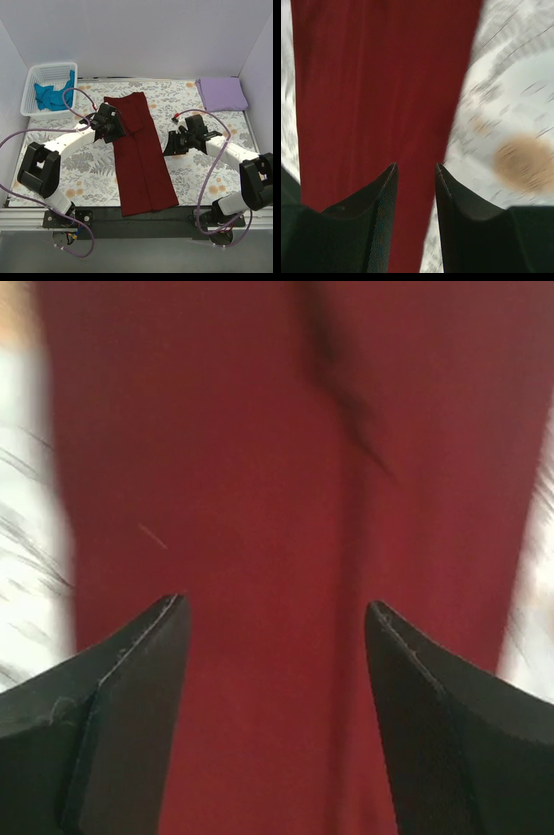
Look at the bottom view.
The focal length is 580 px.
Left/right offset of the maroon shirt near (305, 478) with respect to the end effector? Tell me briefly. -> For the maroon shirt near (305, 478): 0.4in right.
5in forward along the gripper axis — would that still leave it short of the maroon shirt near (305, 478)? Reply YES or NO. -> NO
